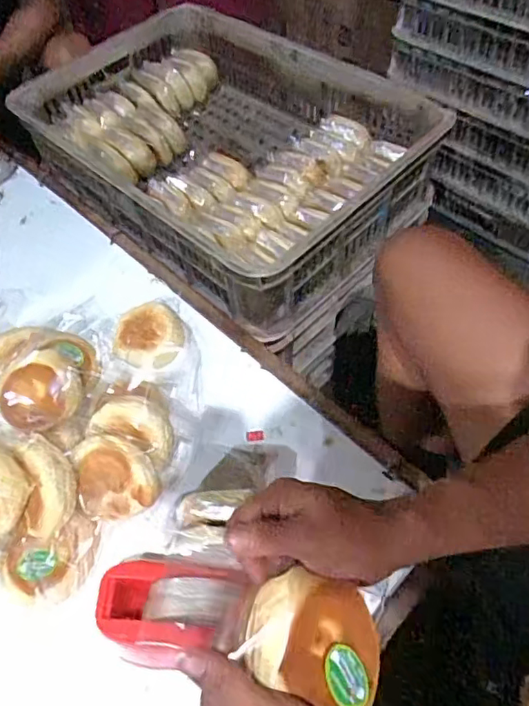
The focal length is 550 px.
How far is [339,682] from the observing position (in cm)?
35.9

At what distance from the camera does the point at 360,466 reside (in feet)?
2.051

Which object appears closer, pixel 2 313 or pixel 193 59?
pixel 2 313

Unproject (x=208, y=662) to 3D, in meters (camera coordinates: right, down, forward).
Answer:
(-0.032, 0.173, 0.327)

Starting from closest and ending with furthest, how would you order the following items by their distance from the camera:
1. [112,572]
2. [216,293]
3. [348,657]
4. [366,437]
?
1. [348,657]
2. [112,572]
3. [366,437]
4. [216,293]

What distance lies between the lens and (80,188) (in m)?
0.905

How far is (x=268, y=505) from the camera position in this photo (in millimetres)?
396

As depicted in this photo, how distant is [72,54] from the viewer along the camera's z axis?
959 millimetres

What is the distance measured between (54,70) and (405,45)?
25.81 inches

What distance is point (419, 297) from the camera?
0.602m

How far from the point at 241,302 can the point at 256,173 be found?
8.67 inches

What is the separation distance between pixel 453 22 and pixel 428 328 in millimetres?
639

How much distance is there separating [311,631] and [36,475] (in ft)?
1.018

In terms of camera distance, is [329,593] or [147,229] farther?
[147,229]

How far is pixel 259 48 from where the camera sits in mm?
915

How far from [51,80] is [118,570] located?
0.885 meters

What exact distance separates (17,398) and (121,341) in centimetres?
15.0

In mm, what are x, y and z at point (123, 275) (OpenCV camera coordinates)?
(-208, -115, 798)

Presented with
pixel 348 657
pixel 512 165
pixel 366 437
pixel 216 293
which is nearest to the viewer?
pixel 348 657

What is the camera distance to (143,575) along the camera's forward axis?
49.5 cm

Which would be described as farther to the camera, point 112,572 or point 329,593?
point 112,572

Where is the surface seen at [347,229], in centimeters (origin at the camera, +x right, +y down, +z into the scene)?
(10.6, -15.9, 70.1)

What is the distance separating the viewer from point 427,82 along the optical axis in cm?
99.1
